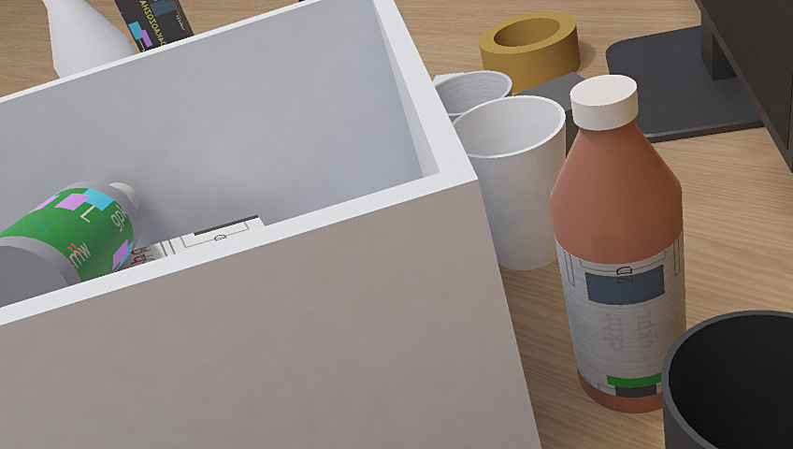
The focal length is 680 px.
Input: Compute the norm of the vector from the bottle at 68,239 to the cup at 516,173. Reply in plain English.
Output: The vector from the bottle at 68,239 to the cup at 516,173 has a length of 28.5 cm.
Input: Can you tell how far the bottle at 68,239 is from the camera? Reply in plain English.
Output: From the viewpoint of this photo, the bottle at 68,239 is 39.5 cm away.
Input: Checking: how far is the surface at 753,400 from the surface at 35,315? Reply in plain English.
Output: A straight line from the surface at 753,400 to the surface at 35,315 would be 32.8 cm long.
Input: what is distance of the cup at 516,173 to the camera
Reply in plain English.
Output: The cup at 516,173 lies at roughly 46.9 cm from the camera.
